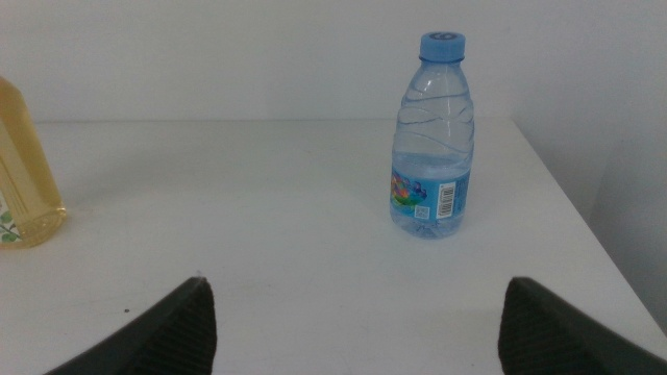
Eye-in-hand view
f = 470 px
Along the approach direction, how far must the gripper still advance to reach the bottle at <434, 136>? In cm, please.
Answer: 24.7
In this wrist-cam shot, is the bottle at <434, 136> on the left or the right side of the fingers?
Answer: right
